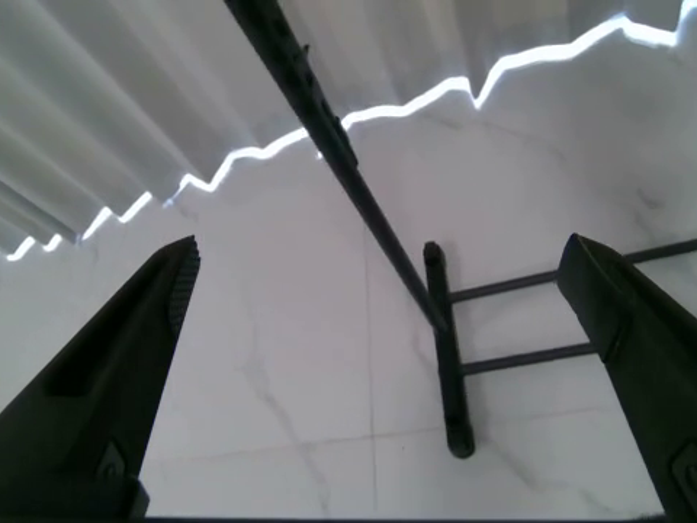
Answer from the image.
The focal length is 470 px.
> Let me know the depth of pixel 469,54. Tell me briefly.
The camera is separated from pixel 469,54 by 113.2 centimetres.
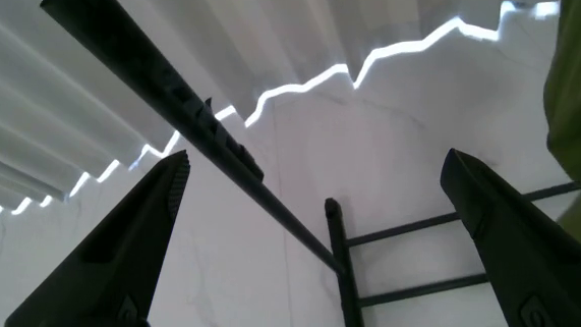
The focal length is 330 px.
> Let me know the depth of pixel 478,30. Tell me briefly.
The camera is separated from pixel 478,30 by 102.0 centimetres.
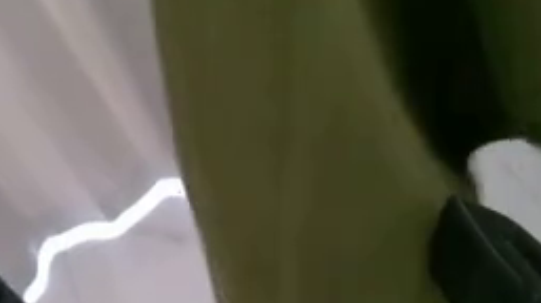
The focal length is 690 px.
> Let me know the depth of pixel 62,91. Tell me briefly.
The camera is separated from pixel 62,91 by 118.4 centimetres.
